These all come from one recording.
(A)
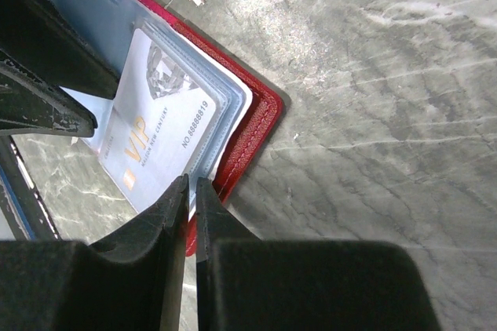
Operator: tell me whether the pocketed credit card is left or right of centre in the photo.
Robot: Left
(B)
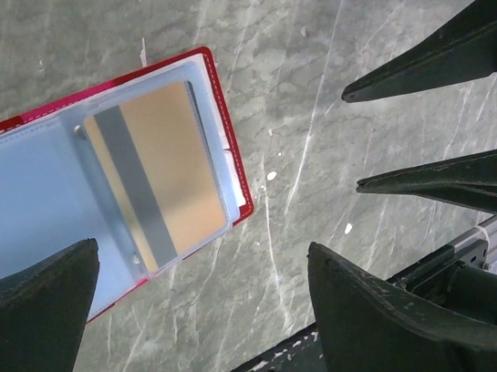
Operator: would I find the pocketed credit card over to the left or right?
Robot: Left
